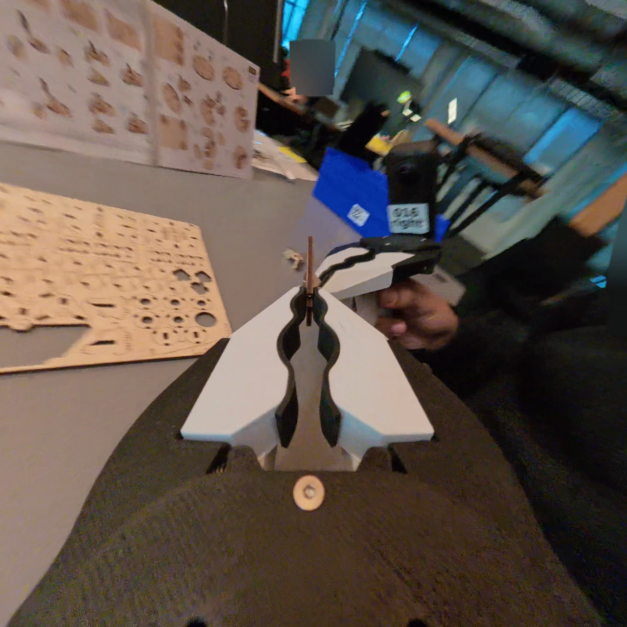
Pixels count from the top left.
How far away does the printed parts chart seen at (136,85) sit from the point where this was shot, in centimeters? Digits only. 32.0
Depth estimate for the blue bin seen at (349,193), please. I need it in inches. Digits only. 22.5
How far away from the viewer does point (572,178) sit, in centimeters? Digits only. 482.6
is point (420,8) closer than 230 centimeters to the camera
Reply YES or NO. NO
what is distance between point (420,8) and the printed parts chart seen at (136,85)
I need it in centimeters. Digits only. 690.7
